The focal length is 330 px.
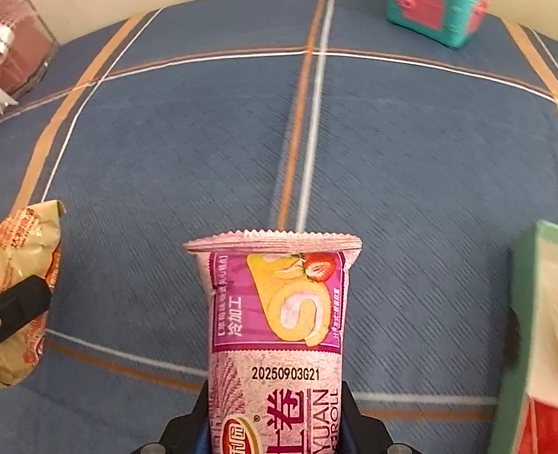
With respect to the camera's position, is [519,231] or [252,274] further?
[519,231]

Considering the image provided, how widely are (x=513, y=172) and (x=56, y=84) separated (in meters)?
0.414

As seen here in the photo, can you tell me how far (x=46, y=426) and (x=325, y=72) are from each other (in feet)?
0.918

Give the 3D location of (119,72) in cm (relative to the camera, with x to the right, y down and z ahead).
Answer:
(-13.8, -14.7, 25.2)

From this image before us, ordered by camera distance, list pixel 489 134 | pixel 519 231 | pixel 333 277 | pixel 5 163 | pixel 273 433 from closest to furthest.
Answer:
pixel 273 433 → pixel 333 277 → pixel 519 231 → pixel 489 134 → pixel 5 163

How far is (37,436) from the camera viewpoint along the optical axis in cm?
12.6

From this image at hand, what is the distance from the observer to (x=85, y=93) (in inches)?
9.82

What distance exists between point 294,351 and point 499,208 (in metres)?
0.139

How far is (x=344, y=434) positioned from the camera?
0.078 m

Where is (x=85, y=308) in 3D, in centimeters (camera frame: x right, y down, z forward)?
(-10.7, 4.0, 15.7)

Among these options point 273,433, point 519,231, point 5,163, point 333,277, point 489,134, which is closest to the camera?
point 273,433

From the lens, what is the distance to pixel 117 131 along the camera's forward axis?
0.213 metres

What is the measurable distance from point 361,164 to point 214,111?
0.322 feet

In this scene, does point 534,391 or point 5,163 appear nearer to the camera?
point 534,391

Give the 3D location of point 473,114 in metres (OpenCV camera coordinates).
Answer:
(0.122, -0.079, 0.179)

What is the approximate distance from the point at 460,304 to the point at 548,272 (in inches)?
2.34

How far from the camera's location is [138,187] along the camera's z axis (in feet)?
0.606

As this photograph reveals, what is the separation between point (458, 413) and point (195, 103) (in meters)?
0.232

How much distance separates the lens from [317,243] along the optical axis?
10.1cm

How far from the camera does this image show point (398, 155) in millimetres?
170

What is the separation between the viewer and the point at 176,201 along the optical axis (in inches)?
6.92

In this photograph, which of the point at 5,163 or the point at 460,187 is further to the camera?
the point at 5,163

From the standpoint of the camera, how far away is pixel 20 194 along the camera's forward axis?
211 mm
